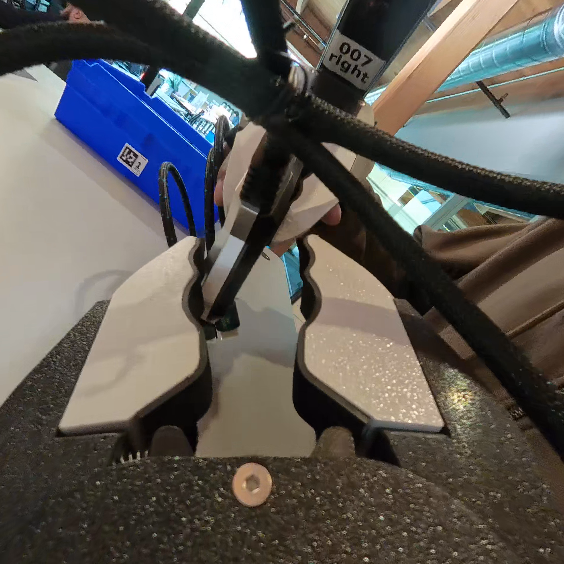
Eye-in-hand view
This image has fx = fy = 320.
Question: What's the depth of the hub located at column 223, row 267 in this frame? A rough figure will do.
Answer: About 0.13 metres

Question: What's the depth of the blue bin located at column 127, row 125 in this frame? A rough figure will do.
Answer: About 0.43 metres

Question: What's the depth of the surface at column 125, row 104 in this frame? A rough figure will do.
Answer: About 0.42 metres

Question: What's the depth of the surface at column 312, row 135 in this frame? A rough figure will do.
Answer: About 0.08 metres

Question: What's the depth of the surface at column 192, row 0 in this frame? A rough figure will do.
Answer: About 1.26 metres

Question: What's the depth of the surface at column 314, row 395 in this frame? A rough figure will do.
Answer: About 0.07 metres

